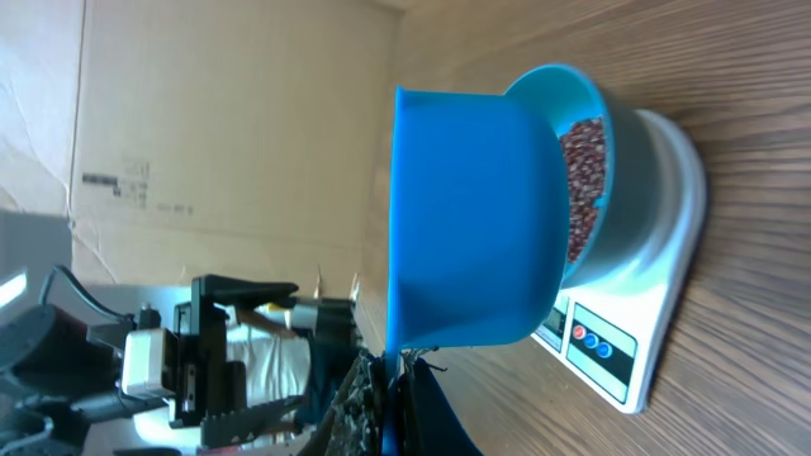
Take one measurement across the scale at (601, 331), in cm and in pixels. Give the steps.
Actual span ≈ 19.9 cm
Edge pixels: (584, 381), (693, 146)
Span in pixels = √((693 - 584)² + (381 - 146)²) = 259 px
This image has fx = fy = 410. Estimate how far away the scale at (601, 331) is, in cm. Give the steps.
Depth = focal length × actual span / span in pixels = 410 × 19.9 / 259 = 31.5 cm
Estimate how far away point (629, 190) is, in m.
0.234
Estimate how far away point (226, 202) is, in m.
1.011
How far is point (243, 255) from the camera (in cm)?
107.1
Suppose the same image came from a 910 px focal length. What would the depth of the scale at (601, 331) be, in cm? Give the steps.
Depth = focal length × actual span / span in pixels = 910 × 19.9 / 259 = 69.9 cm
